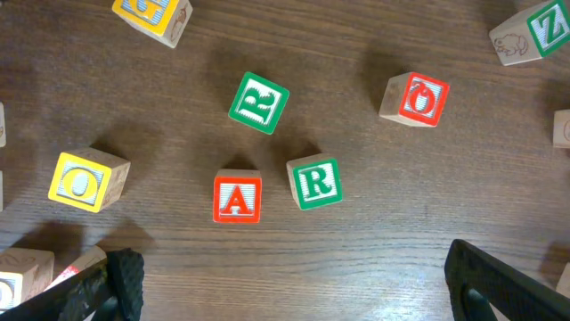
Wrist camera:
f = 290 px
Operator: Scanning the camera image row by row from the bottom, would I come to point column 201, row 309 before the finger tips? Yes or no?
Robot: Yes
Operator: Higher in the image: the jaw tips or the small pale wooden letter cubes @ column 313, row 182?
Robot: The small pale wooden letter cubes @ column 313, row 182
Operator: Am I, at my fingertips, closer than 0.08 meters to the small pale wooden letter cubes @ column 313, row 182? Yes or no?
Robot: No
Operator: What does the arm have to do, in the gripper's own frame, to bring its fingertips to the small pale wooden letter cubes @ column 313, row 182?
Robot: Right 0.019 meters; down 0.025 meters; forward 0.095 meters
